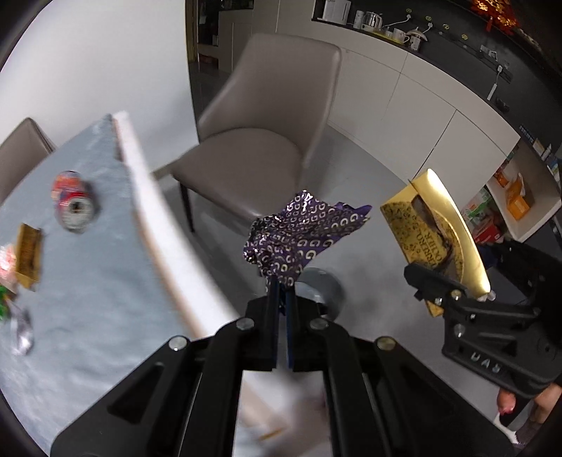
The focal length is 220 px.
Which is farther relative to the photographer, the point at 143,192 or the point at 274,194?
the point at 274,194

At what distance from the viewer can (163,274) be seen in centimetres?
21.1

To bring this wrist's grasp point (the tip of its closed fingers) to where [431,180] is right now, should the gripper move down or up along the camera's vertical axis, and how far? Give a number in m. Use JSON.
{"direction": "up", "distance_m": 0.067}

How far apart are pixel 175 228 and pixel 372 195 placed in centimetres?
134.8

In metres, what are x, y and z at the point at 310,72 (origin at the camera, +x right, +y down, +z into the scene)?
(0.099, -0.549, 0.610)

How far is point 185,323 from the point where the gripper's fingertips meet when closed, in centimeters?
12.4

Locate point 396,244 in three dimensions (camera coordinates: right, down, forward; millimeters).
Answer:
(687, 92, 1168)

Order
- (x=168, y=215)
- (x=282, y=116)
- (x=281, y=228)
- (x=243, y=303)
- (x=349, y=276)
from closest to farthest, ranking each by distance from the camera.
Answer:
(x=281, y=228) < (x=168, y=215) < (x=282, y=116) < (x=243, y=303) < (x=349, y=276)

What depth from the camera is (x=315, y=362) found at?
0.066m

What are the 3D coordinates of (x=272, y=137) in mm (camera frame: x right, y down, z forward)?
(-39, -381, 843)

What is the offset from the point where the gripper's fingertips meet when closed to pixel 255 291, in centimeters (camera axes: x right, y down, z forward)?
(-12.0, 25.5, 82.8)

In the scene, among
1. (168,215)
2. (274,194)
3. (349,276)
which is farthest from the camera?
(349,276)

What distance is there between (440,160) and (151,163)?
6.218ft

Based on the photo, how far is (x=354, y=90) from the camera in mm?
1354

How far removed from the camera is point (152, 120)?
91.6cm

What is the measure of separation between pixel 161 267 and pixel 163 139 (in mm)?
1171

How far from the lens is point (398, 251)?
3.748 feet

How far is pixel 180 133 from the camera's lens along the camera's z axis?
112.3 centimetres

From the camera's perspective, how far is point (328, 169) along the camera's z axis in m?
1.435

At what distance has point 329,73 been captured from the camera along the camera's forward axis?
1.925 ft

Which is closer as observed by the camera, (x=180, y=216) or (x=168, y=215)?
(x=168, y=215)

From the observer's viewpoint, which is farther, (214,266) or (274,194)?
(214,266)

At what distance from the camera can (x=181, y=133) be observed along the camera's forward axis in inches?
44.32

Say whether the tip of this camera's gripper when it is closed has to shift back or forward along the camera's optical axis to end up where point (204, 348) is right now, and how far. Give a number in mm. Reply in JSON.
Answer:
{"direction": "back", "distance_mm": 61}

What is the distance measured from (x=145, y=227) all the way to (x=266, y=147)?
2.155ft

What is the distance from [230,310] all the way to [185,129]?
1274mm

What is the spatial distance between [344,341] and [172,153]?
56.29 inches
